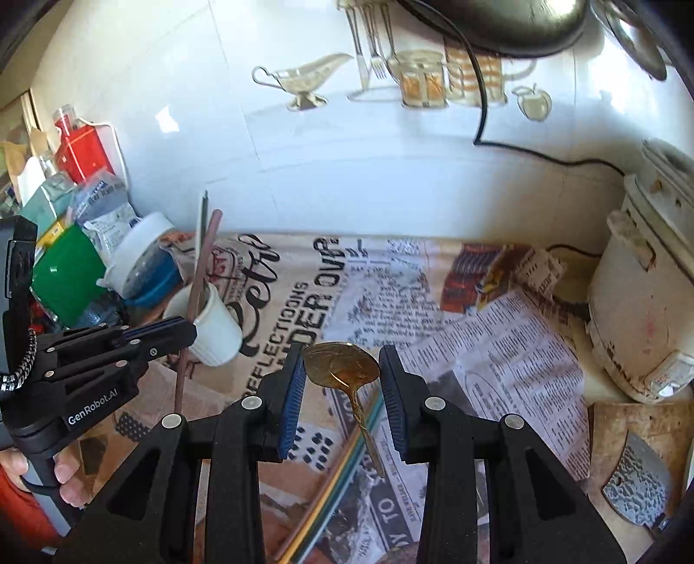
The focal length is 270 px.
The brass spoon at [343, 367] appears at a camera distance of 12.0 cm.
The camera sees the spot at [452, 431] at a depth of 6.4 cm.
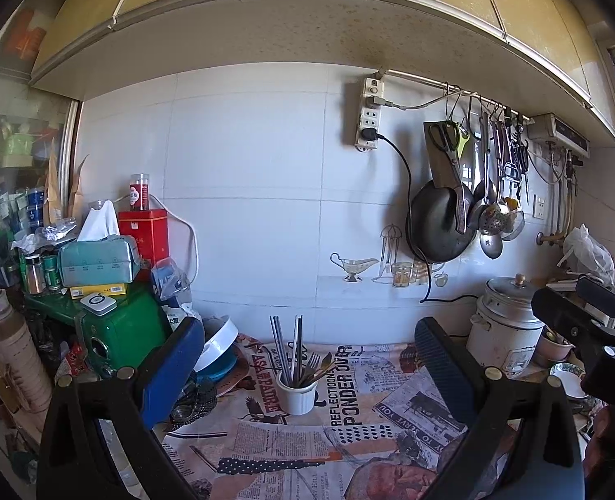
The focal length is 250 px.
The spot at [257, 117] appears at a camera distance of 58.8 cm.
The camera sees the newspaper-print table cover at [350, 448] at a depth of 40.0 cm.
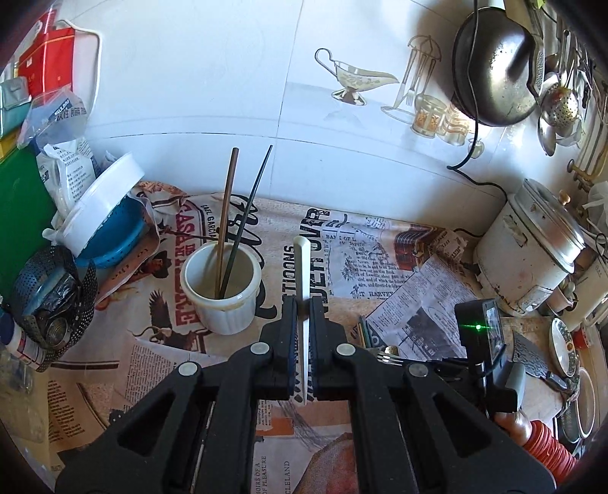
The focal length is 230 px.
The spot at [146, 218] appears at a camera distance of 31.4 cm.
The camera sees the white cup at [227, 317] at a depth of 24.3 cm.
